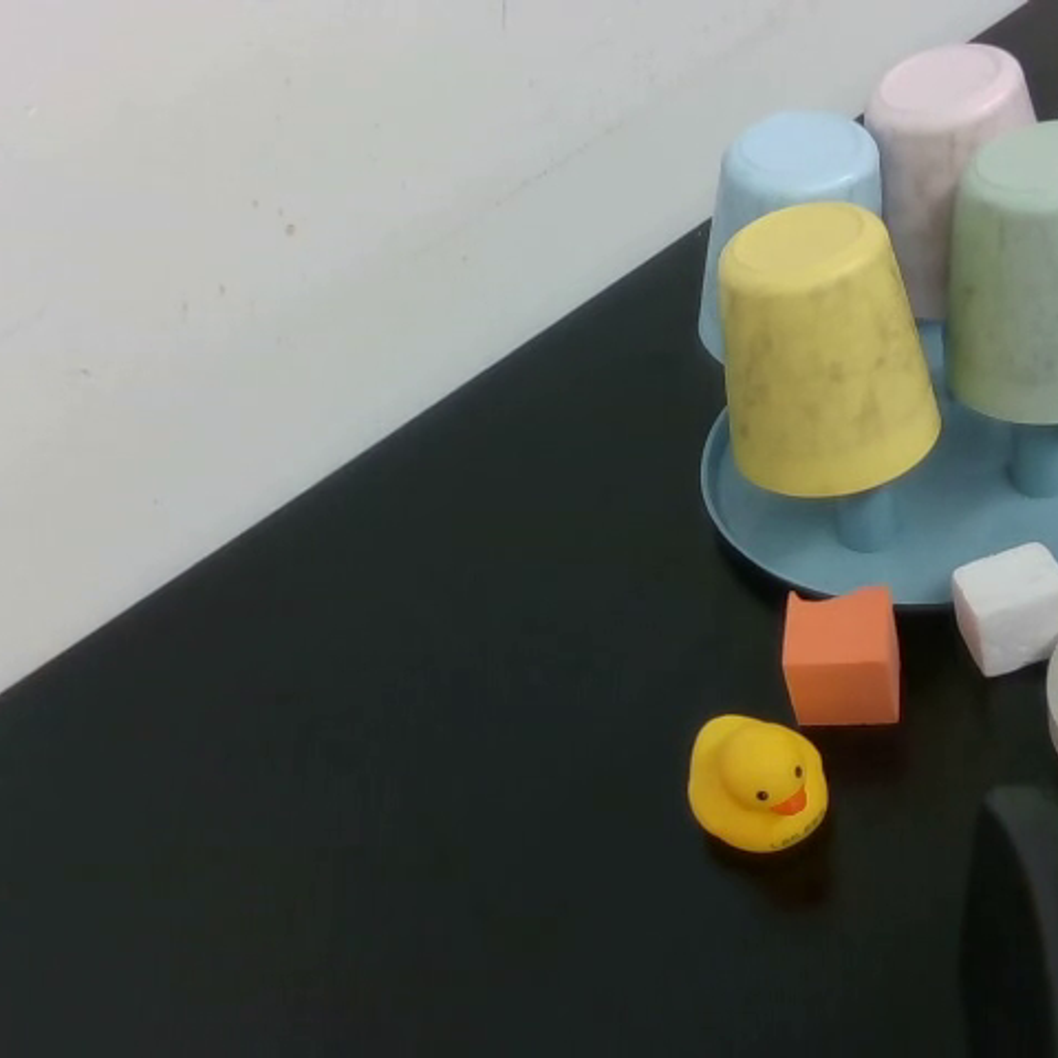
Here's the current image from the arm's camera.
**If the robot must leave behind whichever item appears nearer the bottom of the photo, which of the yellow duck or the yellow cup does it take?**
the yellow cup

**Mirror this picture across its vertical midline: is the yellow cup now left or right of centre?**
left

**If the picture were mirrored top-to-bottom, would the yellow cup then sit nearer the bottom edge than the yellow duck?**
yes

